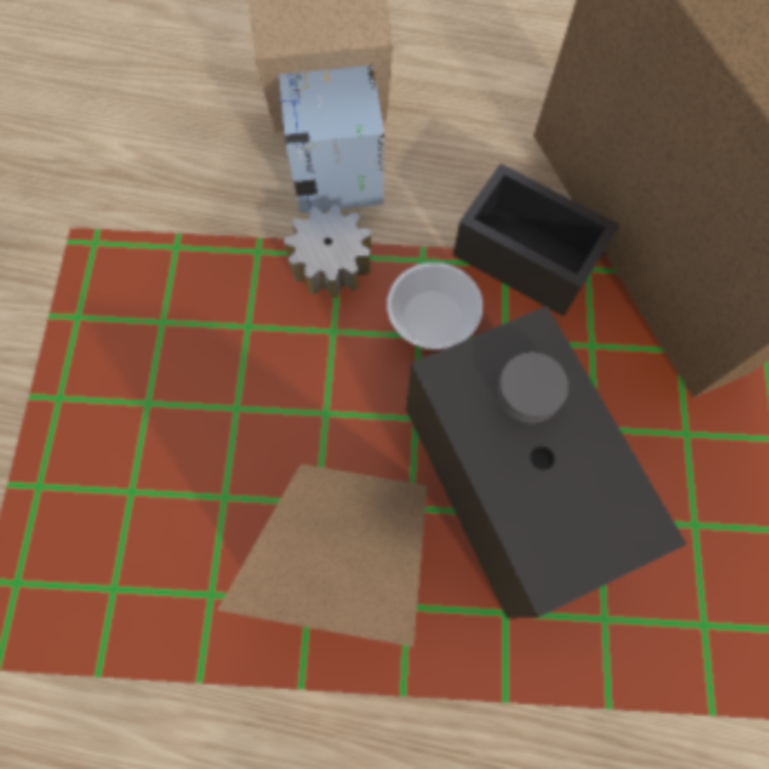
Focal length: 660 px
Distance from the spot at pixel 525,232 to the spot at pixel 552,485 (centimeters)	18.6 cm
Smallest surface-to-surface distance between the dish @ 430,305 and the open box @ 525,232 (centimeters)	1.7 cm
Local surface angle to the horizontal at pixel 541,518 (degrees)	0 degrees
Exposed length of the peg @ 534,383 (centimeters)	1.1 cm
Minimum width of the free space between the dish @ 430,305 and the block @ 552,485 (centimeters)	1.8 cm
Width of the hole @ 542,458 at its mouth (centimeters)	1.1 cm
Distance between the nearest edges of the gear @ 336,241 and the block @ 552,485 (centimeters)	8.2 cm
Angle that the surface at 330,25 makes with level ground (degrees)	14 degrees
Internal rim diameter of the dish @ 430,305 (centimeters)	5.1 cm
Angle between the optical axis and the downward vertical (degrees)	20 degrees
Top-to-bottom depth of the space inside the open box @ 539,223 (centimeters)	3.1 cm
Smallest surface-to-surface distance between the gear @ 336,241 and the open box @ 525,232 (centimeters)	5.1 cm
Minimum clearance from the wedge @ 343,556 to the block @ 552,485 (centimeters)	0.8 cm
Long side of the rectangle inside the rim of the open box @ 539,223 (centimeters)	6.7 cm
